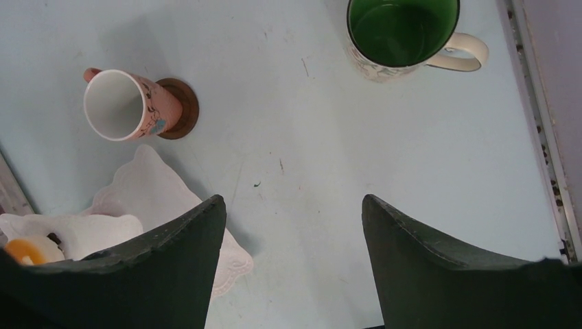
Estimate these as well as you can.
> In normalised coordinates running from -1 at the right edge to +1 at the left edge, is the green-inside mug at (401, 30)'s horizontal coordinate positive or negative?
Negative
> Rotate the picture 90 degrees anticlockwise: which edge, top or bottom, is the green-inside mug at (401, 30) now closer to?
Top
